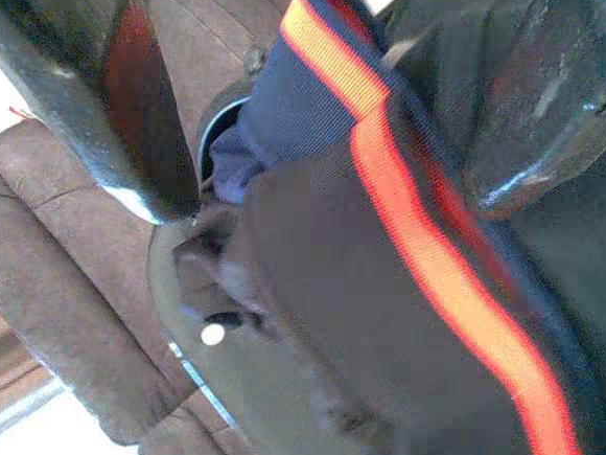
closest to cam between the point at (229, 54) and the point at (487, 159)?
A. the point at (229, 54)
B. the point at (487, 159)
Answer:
B
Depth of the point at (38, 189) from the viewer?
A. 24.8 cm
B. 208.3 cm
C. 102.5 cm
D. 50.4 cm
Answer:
C
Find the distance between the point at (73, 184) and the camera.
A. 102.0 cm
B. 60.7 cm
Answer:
A
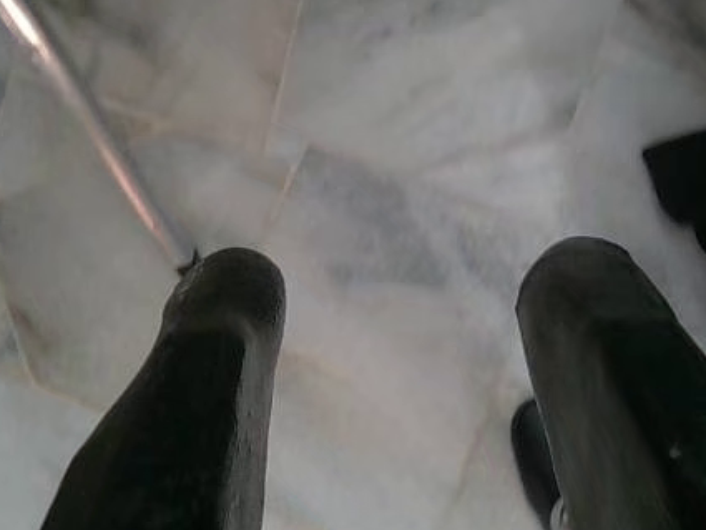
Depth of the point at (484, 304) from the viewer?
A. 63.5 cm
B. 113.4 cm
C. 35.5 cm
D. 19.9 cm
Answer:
A
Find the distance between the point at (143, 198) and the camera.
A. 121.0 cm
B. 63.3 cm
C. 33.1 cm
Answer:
B
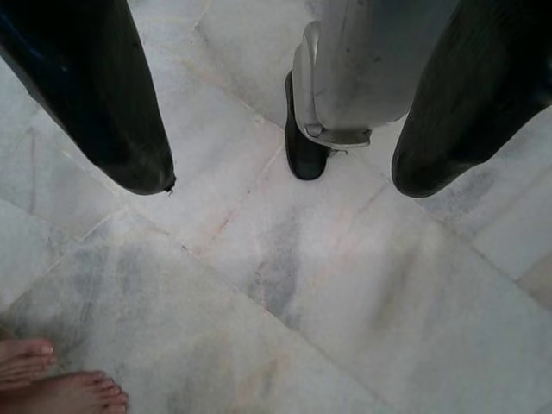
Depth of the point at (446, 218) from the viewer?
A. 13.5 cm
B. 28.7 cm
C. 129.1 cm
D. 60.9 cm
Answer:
D
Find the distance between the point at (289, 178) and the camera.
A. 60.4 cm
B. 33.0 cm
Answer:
A
